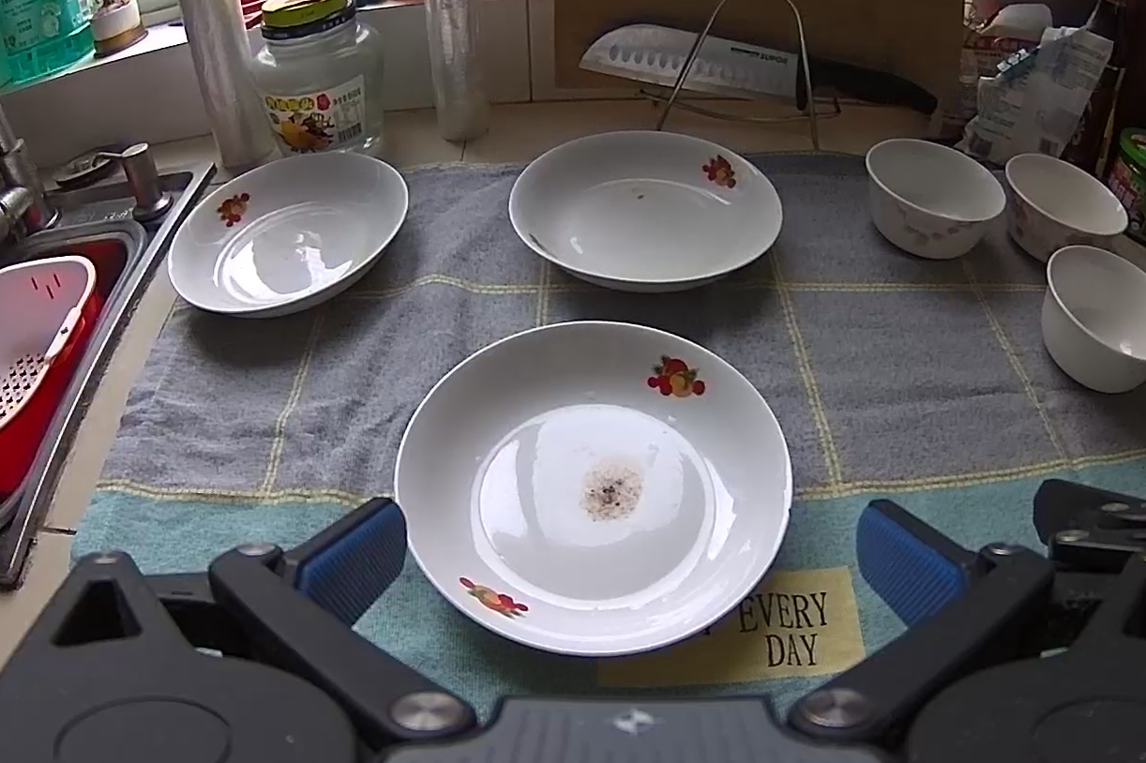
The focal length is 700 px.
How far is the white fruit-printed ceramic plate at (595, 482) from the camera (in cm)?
31.6
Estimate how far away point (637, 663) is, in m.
0.28
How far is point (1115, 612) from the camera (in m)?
0.07
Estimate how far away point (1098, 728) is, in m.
0.04
